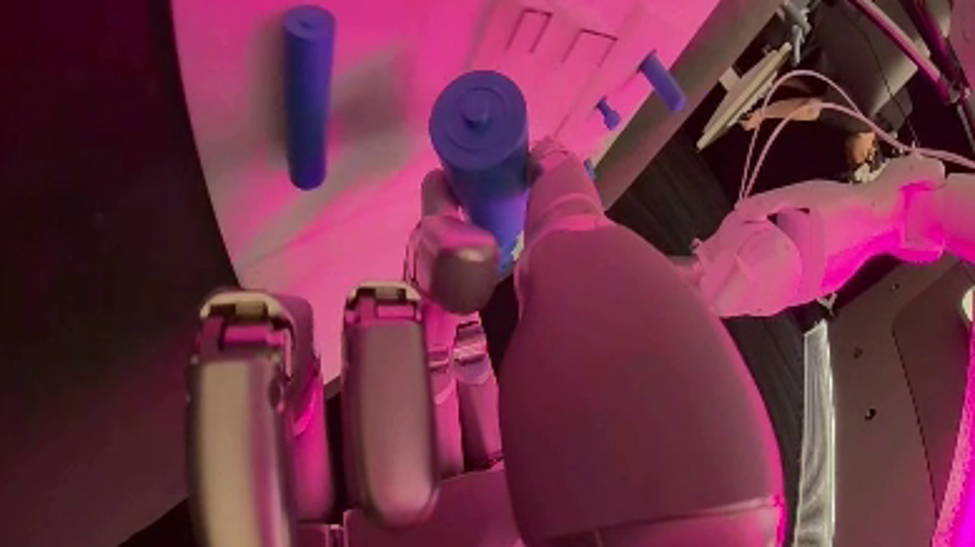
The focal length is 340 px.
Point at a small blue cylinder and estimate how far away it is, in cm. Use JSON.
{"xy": [309, 31], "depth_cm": 6.8}
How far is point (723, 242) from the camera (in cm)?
34.0
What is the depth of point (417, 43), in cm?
11.0
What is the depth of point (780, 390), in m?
1.674
